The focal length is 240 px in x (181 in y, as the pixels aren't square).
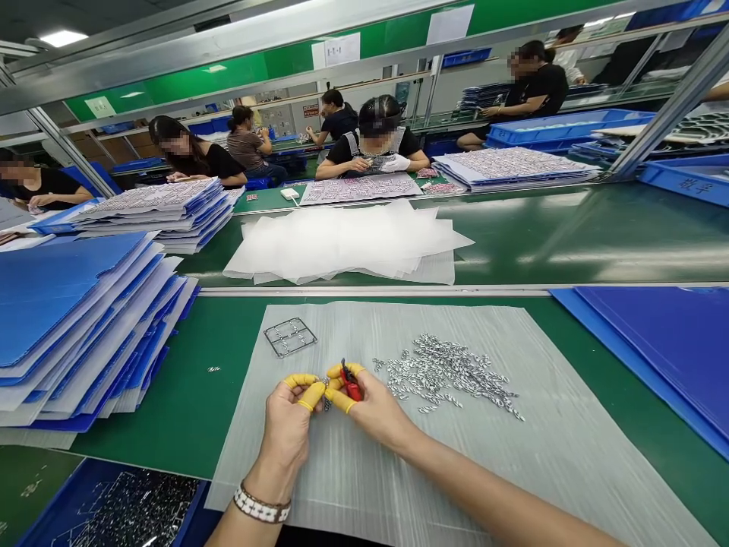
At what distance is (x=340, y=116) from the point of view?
85.20 inches

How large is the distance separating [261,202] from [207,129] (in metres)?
4.91

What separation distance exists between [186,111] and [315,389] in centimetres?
389.1

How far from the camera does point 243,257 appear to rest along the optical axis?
651 millimetres

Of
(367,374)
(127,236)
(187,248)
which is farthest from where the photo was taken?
(187,248)

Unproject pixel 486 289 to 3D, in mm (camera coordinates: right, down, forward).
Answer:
(251, 45, 629)

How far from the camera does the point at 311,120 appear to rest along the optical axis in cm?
414.9

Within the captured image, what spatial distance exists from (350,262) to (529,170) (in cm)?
91.4

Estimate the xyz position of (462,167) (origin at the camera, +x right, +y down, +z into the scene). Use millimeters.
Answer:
(399, -613, 1193)

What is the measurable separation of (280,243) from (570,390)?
0.70m

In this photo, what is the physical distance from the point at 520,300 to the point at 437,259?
0.20 metres

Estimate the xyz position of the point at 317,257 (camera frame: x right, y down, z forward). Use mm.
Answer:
(-136, -60, 669)

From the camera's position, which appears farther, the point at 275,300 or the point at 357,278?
the point at 357,278

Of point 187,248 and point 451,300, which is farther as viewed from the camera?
point 187,248

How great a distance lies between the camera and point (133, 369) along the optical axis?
1.062 ft

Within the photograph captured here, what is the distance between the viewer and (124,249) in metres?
0.33

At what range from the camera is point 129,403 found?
0.993ft

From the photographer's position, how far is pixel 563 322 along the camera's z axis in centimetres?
56.2

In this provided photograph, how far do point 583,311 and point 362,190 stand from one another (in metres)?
0.88

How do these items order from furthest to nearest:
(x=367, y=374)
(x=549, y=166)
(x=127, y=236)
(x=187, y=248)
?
1. (x=549, y=166)
2. (x=187, y=248)
3. (x=127, y=236)
4. (x=367, y=374)

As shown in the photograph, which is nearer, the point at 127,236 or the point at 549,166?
the point at 127,236

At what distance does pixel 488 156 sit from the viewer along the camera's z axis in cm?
129.9

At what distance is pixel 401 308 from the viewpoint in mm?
556
